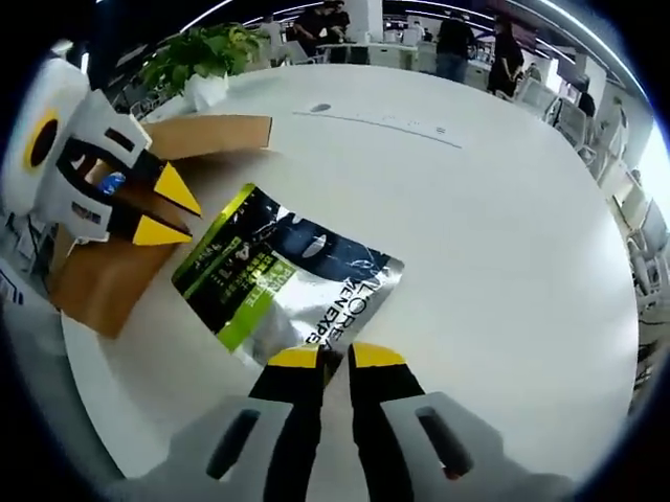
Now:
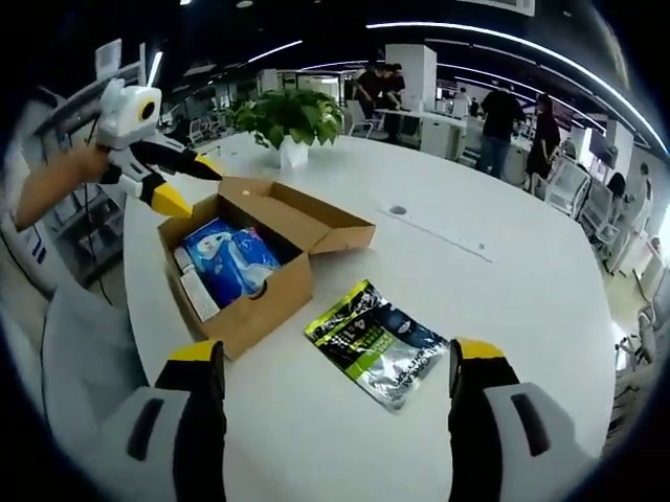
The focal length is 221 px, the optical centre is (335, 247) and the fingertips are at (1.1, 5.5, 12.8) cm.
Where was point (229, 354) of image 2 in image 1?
[100, 329]
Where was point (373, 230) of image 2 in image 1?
[269, 124]
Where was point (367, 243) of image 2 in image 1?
[264, 142]
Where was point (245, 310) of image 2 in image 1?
[89, 262]
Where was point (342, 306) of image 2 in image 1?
[218, 231]
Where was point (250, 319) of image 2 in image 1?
[99, 275]
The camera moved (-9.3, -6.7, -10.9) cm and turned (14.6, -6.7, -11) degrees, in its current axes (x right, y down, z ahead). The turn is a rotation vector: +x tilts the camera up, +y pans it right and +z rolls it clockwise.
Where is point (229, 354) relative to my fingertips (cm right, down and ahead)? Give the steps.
Match in image 1: (100, 329)
Lens distortion: too large to triangulate
Depth by eye ≈ 22.4 cm
Right of the camera ≈ -12.8 cm
Down from the camera ≈ 13.0 cm
From the fingertips = (right, down, depth) - fingertips = (-12.8, 13.0, 22.4) - (1.1, 5.5, 12.8) = (-13.9, 7.5, 9.6) cm
Is that point where the fingertips would close? no
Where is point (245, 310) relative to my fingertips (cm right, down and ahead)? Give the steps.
Match in image 1: (89, 262)
Lens distortion: too large to triangulate
Depth by eye ≈ 21.9 cm
Right of the camera ≈ -9.7 cm
Down from the camera ≈ 6.8 cm
From the fingertips = (right, down, depth) - fingertips = (-9.7, 6.8, 21.9) - (1.1, 5.5, 12.8) = (-10.8, 1.3, 9.1) cm
Is that point where the fingertips would close? no
